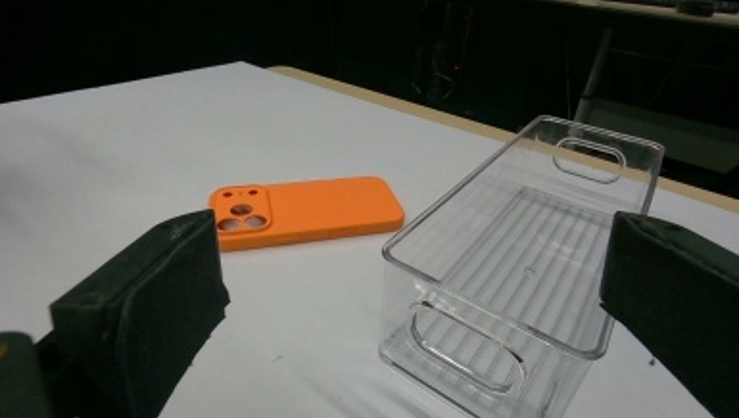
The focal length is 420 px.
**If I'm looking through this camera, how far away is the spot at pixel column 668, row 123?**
About 146.5 cm

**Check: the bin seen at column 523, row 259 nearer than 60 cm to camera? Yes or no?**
Yes

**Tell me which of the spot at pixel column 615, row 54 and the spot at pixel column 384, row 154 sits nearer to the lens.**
The spot at pixel column 384, row 154

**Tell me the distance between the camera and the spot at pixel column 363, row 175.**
About 41.1 cm

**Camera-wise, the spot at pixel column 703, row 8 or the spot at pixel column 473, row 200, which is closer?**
The spot at pixel column 473, row 200

